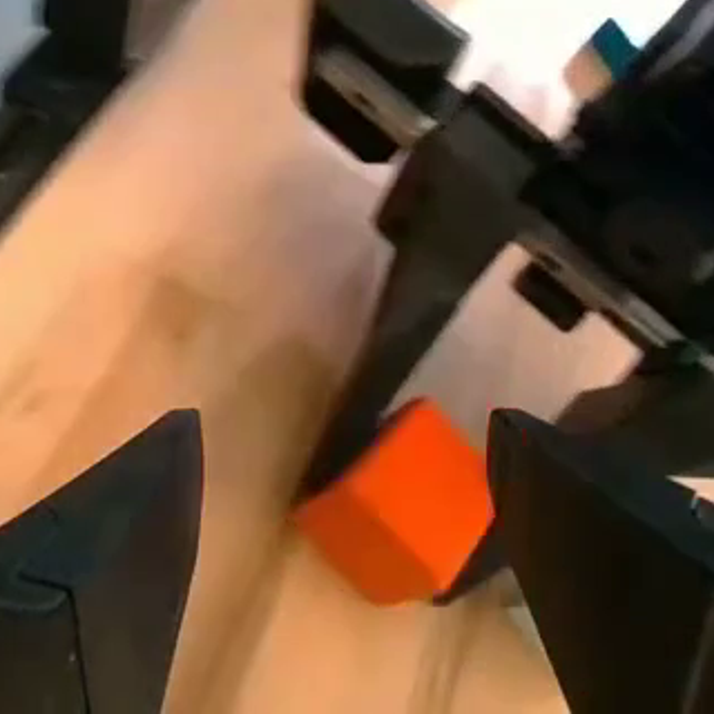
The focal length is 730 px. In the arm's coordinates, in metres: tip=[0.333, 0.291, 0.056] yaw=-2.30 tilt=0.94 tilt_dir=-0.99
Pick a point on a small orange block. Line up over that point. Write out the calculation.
Small orange block: pixel (393, 523)
Where the gripper would land: (239, 534)
Gap right in the picture ≈ 0.025 m
Gap up in the picture ≈ -0.001 m
Picture right, in the arm's axes = (cos(yaw), sin(yaw)) = (cos(-2.30), sin(-2.30)) = (-0.666, -0.746)
Picture up, in the arm's axes = (-sin(yaw), cos(yaw)) = (0.746, -0.666)
Move = gap right * picture right + gap up * picture up = 0.025 * (-0.666, -0.746) + (-0.001) * (0.746, -0.666) = (-0.017, -0.018) m
Goal = tip + move = (0.333, 0.291) + (-0.017, -0.018) = (0.316, 0.273) m
Distance to move = sqrt((-0.017)^2 + (-0.018)^2) = 0.025 m
Lined up to begin with (within 0.02 m)? 0.025 >= 0.02, so no
